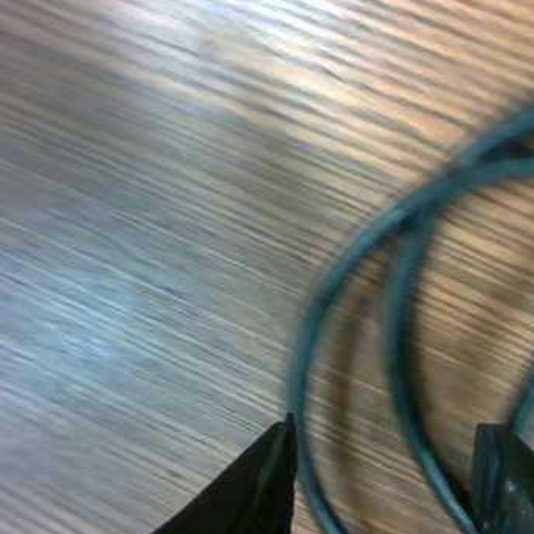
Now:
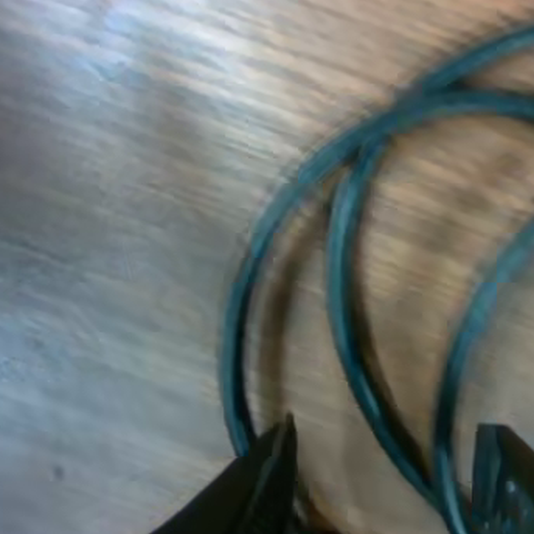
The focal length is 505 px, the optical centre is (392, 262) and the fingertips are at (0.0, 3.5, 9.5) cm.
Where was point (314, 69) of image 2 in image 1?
[416, 116]
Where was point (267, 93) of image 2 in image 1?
[368, 142]
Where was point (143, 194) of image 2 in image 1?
[244, 238]
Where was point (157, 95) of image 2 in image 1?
[261, 141]
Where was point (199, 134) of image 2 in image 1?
[299, 181]
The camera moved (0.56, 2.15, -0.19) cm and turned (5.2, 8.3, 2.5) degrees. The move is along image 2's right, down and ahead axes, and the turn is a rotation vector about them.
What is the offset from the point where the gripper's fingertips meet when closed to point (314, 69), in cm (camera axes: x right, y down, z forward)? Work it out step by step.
Match in image 1: (416, 116)
Lens distortion: small
Corrected for the turn = (416, 116) rotated by (-5.2, -8.3, -2.5) degrees = (338, 165)
Parallax in y = 165 - 69 = 96 px
Pixels from centre = 165 - 262 = -97 px
Depth = (focal length * move down - pixels from centre * move ahead) / parallax = (505 * 2.15 - (-97) * (-0.19)) / 96 = (1085.75 - 18.43) / 96 = 1067.32 / 96 = 11.1 cm
Right of the camera = (x - centre x) * depth / focal length = (314 - 392) * 11.1 / 505 = -1.7 cm
Down from the camera = (y - centre y) * depth / focal length = (69 - 262) * 11.1 / 505 = -4.2 cm
From the fingertips = (right, down, depth) - fingertips = (-1.7, -4.2, 11.1) - (0.0, 3.5, 9.5) = (-1.7, -7.7, 1.6) cm
Is that point where the fingertips would close? no
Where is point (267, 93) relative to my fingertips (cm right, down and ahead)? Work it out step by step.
Match in image 1: (368, 142)
Lens distortion: small
Corrected for the turn = (368, 142) rotated by (-5.2, -8.3, -2.5) degrees = (290, 191)
Parallax in y = 191 - 93 = 98 px
Pixels from centre = 191 - 262 = -71 px
Depth = (focal length * move down - pixels from centre * move ahead) / parallax = (505 * 2.15 - (-71) * (-0.19)) / 98 = (1085.75 - 13.49) / 98 = 1072.26 / 98 = 10.9 cm
Right of the camera = (x - centre x) * depth / focal length = (267 - 392) * 10.9 / 505 = -2.7 cm
Down from the camera = (y - centre y) * depth / focal length = (93 - 262) * 10.9 / 505 = -3.6 cm
From the fingertips = (right, down, depth) - fingertips = (-2.7, -3.6, 10.9) - (0.0, 3.5, 9.5) = (-2.7, -7.1, 1.4) cm
Is that point where the fingertips would close? no
